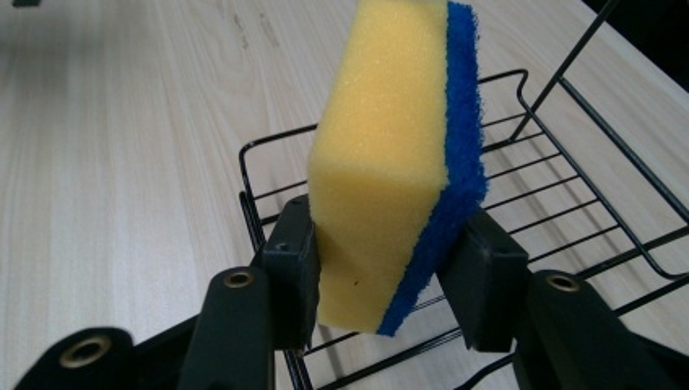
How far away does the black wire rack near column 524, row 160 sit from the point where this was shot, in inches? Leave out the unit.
10.4
